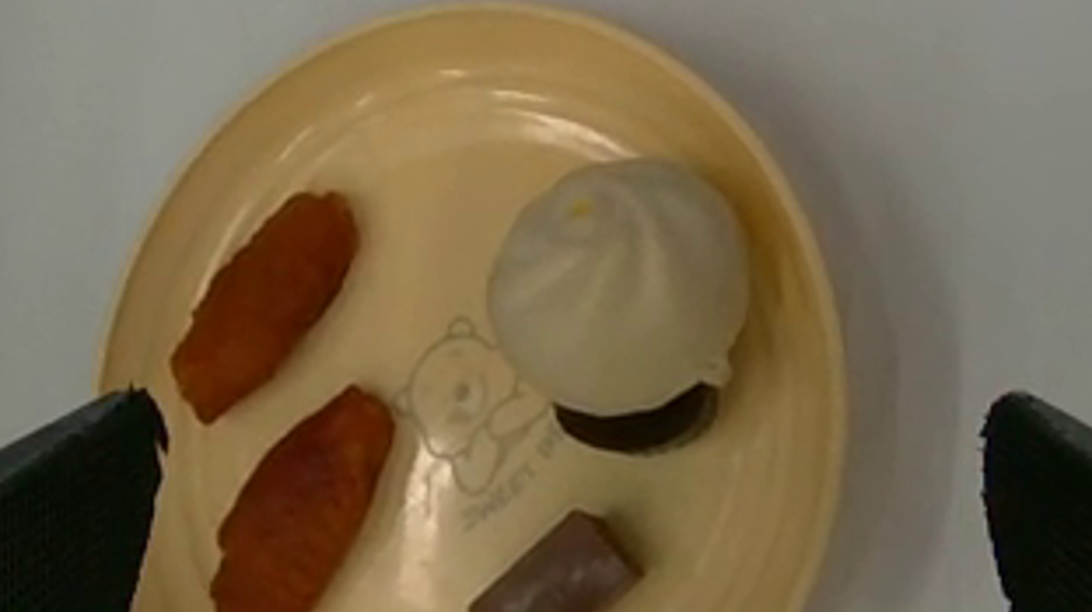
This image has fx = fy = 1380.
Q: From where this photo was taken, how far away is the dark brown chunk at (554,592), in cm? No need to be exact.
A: 30
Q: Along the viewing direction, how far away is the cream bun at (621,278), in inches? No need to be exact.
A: 11
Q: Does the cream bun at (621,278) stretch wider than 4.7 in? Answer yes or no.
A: no
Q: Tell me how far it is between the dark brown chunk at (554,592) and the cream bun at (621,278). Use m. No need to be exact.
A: 0.07
